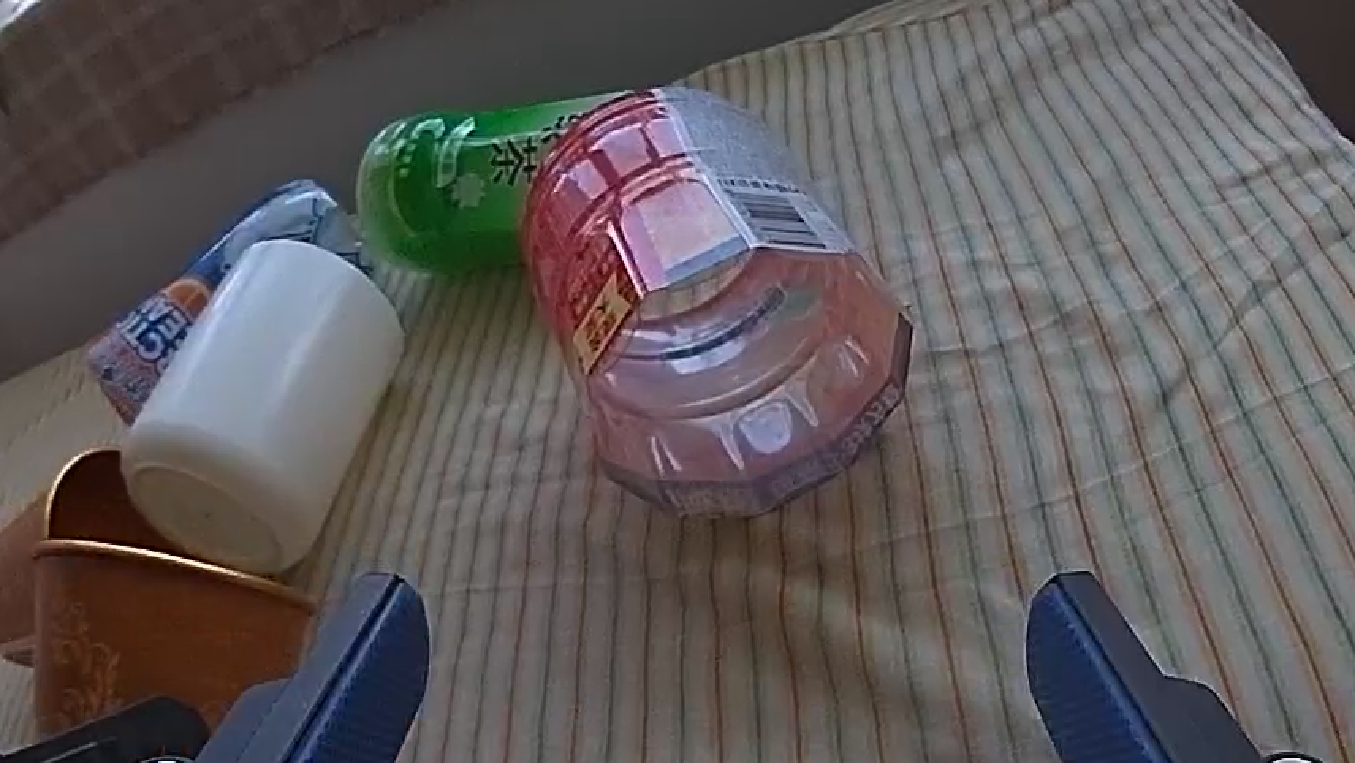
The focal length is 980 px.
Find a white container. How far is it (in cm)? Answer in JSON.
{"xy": [241, 444], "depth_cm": 25.9}
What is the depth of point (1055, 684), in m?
0.102
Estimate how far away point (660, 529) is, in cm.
25.6
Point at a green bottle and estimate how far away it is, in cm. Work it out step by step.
Position in the image: (444, 179)
Opposite edges: (481, 112), (497, 266)
Apparent span = sqrt((497 - 481)^2 + (266 - 112)^2) = 155 px
Actual span: about 5.9 cm
Distance from the camera = focal length * actual span / apparent span = 980 * 5.9 / 155 = 37.3 cm
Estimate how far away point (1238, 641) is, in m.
0.173
